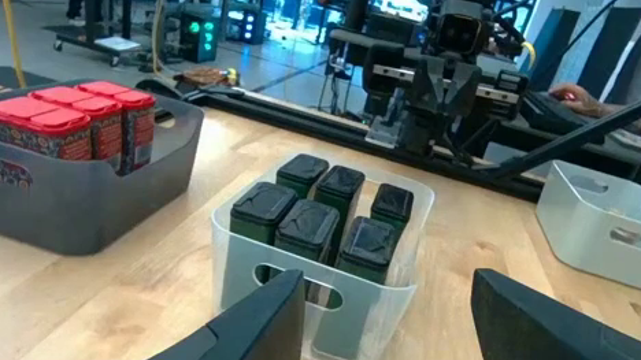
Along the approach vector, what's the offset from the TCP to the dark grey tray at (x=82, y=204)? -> 20.5 centimetres
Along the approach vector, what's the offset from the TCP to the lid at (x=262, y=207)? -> 18.1 centimetres
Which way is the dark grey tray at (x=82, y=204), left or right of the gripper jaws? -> left
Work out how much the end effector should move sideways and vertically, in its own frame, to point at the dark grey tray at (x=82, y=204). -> left by 19.9 centimetres and down by 4.4 centimetres
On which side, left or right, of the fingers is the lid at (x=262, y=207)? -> left
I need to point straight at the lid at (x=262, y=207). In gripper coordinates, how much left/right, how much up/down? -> left by 6.4 centimetres and down by 3.8 centimetres
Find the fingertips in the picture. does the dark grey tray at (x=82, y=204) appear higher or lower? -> higher
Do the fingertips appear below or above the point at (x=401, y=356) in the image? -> above
